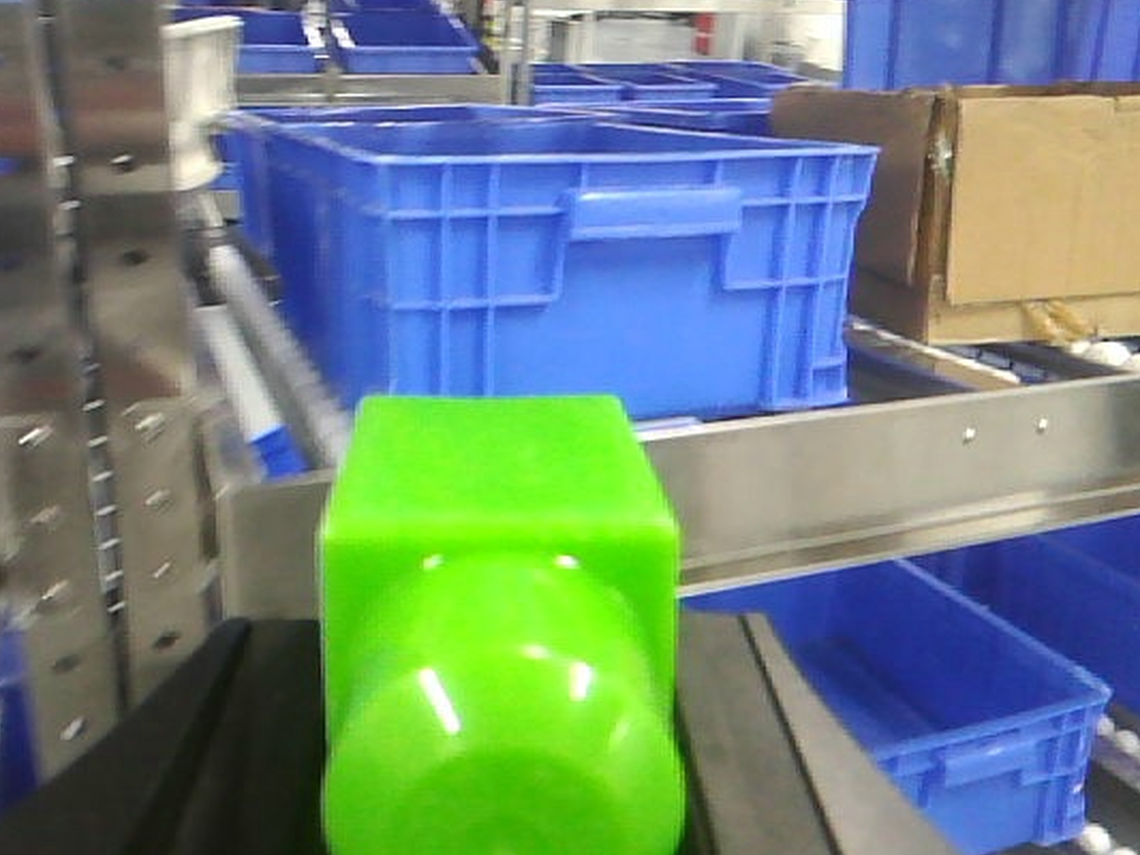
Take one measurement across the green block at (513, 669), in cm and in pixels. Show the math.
True size ≈ 3.0 cm
Edges: (323, 673), (674, 667)
Size in pixels = √((674 - 323)² + (673 - 667)²) = 351 px
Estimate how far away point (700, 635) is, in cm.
10.4
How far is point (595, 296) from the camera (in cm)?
59.2
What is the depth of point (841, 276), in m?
0.638
